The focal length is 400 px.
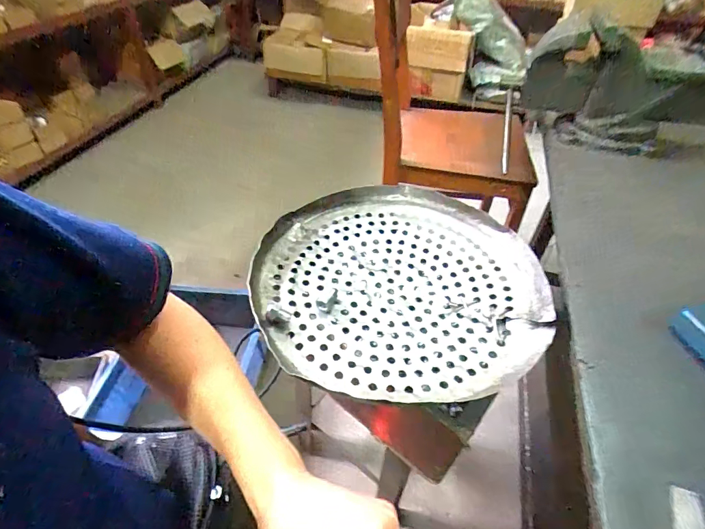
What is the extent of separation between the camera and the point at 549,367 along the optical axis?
864 mm

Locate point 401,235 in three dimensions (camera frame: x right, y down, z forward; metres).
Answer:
(0.080, -0.047, 0.656)

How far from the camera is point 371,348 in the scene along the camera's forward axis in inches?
19.36

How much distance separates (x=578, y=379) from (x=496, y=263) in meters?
0.211

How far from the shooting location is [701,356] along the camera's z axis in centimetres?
43.0

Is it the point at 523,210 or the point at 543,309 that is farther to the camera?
the point at 523,210

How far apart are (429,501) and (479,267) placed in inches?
22.20

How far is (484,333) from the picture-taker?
51.2 cm

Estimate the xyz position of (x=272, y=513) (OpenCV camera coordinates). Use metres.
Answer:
(-0.050, 0.154, 0.249)

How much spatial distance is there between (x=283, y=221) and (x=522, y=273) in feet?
1.173

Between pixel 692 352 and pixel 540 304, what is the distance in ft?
0.509

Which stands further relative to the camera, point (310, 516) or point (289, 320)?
point (289, 320)

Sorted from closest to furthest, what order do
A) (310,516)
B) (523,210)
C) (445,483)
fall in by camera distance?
(310,516), (445,483), (523,210)

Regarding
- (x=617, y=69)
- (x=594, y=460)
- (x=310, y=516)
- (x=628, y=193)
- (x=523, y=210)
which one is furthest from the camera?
(x=523, y=210)

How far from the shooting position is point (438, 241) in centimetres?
63.5

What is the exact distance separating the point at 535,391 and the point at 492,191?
473mm

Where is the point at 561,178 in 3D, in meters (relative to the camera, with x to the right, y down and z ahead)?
(0.408, -0.168, 0.788)

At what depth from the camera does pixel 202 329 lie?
336mm

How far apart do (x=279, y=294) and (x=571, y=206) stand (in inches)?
19.94

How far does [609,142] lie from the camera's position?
765 millimetres

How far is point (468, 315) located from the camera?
0.536 m

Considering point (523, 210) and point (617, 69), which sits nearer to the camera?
point (617, 69)

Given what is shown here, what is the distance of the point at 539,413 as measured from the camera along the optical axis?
2.841ft
